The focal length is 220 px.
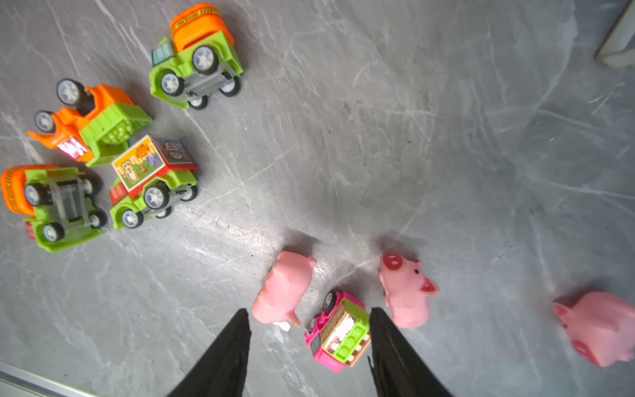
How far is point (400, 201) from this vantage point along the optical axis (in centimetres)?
15.6

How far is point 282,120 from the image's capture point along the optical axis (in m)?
0.15

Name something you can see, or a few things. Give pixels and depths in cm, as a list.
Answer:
- pink truck [338,331]: 13.8 cm

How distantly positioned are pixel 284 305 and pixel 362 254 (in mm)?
64

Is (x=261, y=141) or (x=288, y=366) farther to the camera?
(x=288, y=366)

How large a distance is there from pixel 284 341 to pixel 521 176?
8.07 inches

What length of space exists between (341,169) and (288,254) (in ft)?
0.21

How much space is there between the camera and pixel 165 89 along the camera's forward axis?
11.7 cm

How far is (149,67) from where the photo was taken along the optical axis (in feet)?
0.47

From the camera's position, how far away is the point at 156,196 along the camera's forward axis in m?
0.12

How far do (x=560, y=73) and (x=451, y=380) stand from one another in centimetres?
22.0

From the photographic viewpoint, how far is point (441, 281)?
0.544ft

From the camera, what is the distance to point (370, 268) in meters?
0.17

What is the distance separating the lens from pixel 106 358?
18.0 centimetres

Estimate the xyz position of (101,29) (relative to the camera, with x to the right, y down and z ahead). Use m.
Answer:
(-0.130, -0.096, 0.139)

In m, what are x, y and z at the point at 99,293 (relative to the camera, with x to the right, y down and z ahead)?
(-0.161, 0.071, 0.170)

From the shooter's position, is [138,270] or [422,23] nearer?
[422,23]
